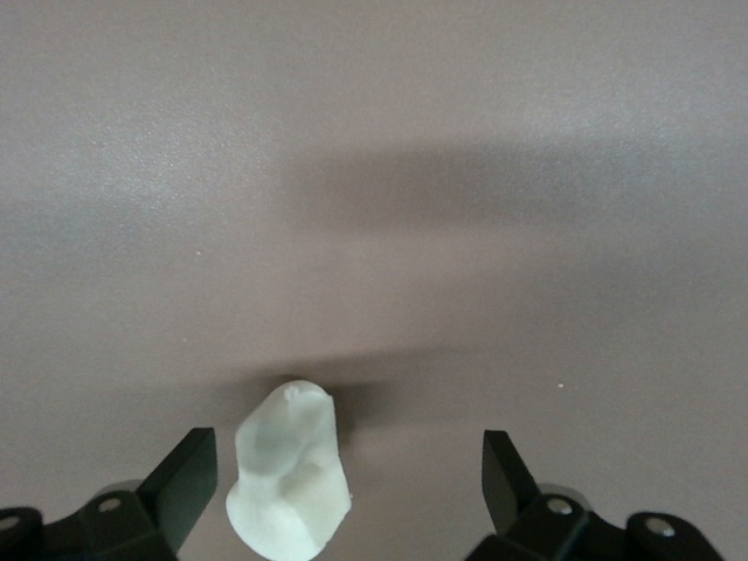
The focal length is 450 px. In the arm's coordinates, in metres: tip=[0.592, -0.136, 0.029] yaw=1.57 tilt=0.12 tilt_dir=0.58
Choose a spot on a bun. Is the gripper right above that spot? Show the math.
Bun: pixel (290, 482)
Going straight down, the gripper lands at: (348, 413)
Offset right in the image ≈ -0.021 m
Offset up in the image ≈ -0.007 m
Image right, in the arm's axes = (cos(yaw), sin(yaw)) = (cos(1.57), sin(1.57)) = (0.001, 1.000)
Image up, in the arm's axes = (-sin(yaw), cos(yaw)) = (-1.000, 0.001)
Move = offset right · image right + offset up · image up = -0.021 · (0.001, 1.000) + (-0.007) · (-1.000, 0.001) = (0.007, -0.021) m
Goal = tip + move = (0.592, -0.136) + (0.007, -0.021) = (0.599, -0.157) m
Length of the move = √(0.007² + (-0.021)²) = 0.022 m
Lined up (within 0.02 m)? 0.022 ≥ 0.02, so no
